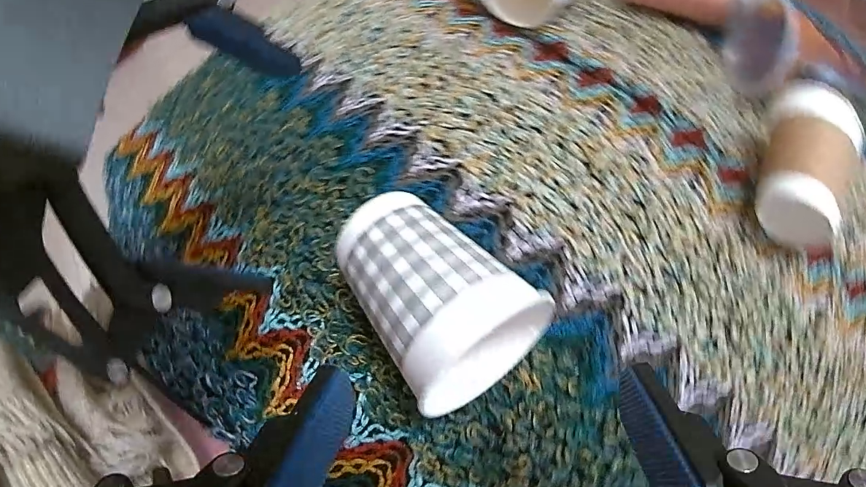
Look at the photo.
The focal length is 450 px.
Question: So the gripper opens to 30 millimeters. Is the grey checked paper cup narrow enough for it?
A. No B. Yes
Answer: A

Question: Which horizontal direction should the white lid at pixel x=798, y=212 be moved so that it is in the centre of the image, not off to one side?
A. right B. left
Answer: B

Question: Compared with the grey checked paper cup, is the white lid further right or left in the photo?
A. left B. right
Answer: B

